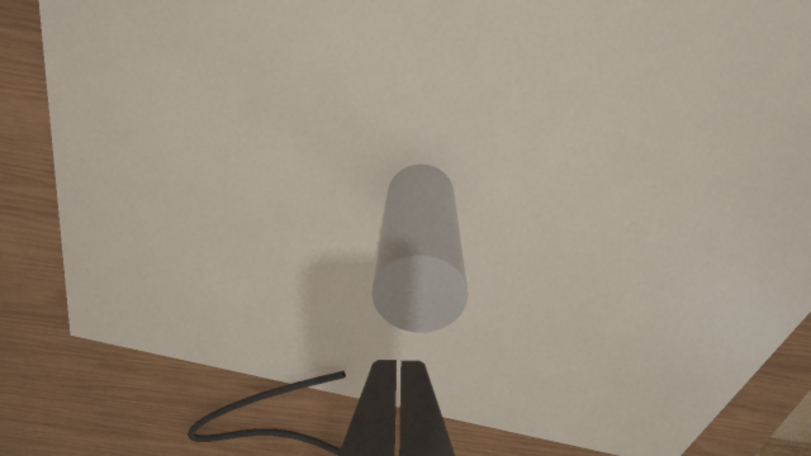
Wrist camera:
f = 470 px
Prompt: Given the gripper's current pointing direction, how far ahead of the fingertips is pixel (47, 50)? Tell me briefly.
Response: 15.0 centimetres in the pointing direction.

Prompt: Tell me how to nudge the arm so it's aiming right at the cylinder located at (420, 253). Tell me briefly.
Response: 0.7 centimetres right and 0.0 centimetres up, roughly.

Prompt: So is pixel (478, 205) left of the fingers, or right of them? Tell me briefly.
Response: Confirmed: right.

Prompt: How far should the hand move laterally to line up with pixel (526, 413)? Tell me briefly.
Response: I'd say 8.9 centimetres right.

Prompt: Where's pixel (47, 50) relative to the claw, left or right? Tell me briefly.
Response: From what I can see, left.

